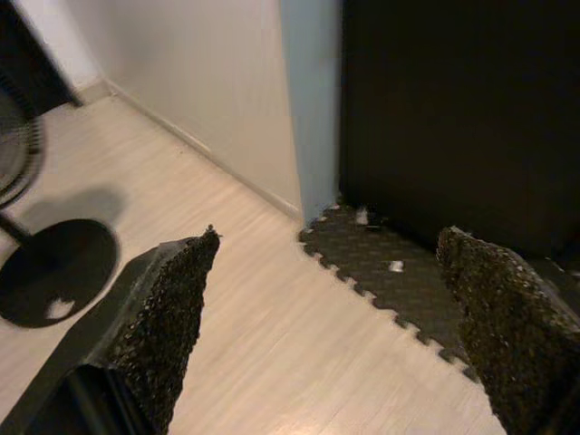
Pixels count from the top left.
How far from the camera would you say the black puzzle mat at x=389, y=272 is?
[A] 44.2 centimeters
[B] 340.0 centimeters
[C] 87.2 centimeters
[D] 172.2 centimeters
C
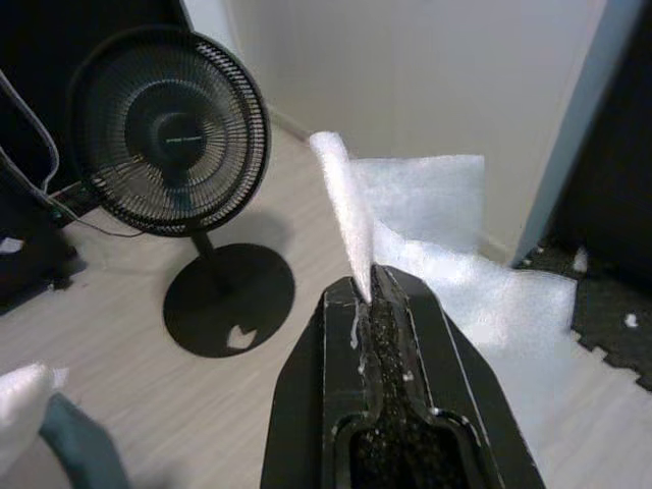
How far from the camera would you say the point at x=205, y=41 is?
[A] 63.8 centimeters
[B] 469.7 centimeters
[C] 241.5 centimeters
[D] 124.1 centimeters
A
